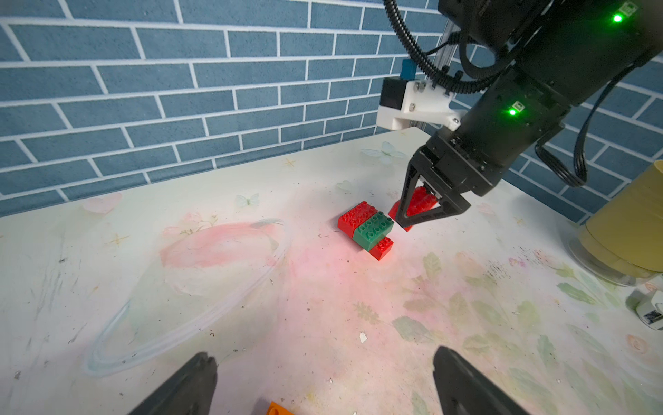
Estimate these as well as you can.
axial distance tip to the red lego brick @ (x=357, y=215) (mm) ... 269
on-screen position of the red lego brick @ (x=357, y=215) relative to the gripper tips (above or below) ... above
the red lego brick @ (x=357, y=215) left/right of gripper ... right
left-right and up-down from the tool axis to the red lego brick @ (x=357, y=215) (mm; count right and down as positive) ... (53, 69)
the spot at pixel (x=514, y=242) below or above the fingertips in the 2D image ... above
